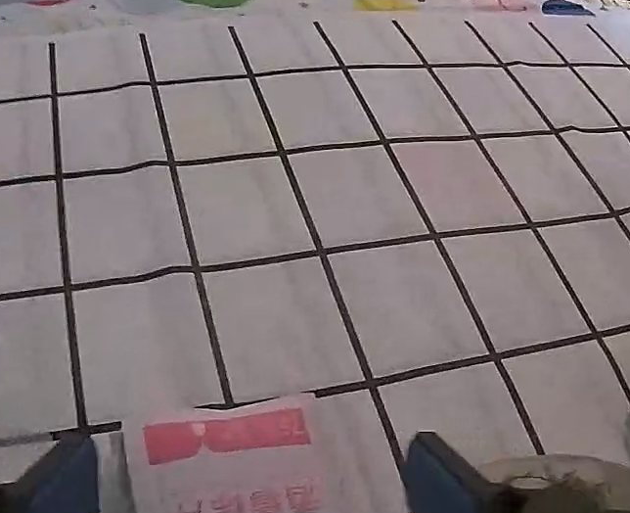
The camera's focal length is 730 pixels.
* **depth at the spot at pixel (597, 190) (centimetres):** 26.6
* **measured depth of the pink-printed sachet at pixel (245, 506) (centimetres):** 16.1
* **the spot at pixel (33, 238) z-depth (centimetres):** 21.3
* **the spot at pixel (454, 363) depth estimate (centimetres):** 20.3
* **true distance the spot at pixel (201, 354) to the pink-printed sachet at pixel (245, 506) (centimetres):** 4.7
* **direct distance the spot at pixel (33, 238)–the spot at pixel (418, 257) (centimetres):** 11.9
